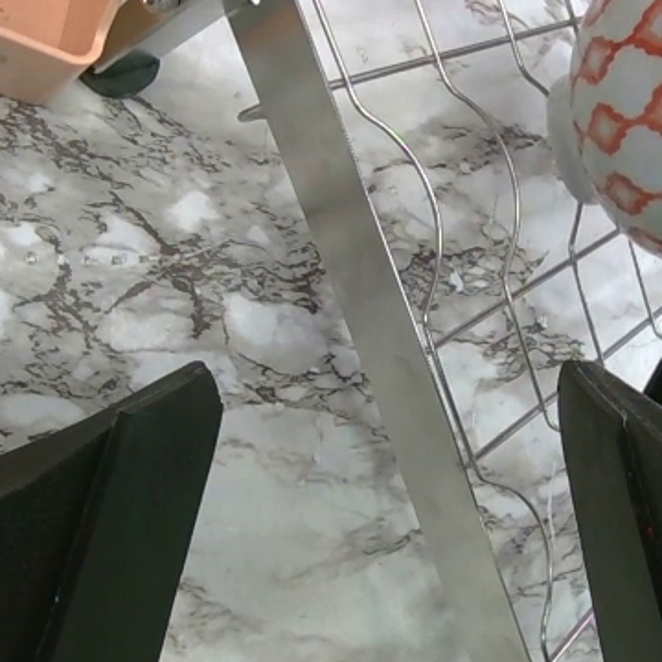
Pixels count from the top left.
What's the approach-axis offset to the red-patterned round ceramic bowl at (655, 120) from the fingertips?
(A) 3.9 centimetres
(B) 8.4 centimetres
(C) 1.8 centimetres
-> (B)
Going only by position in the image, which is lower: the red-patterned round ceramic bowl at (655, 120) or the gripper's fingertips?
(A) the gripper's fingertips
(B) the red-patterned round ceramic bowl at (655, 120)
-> (A)
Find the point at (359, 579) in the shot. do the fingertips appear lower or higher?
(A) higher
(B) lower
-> (A)
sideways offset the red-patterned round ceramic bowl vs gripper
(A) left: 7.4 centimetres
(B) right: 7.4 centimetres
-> (B)
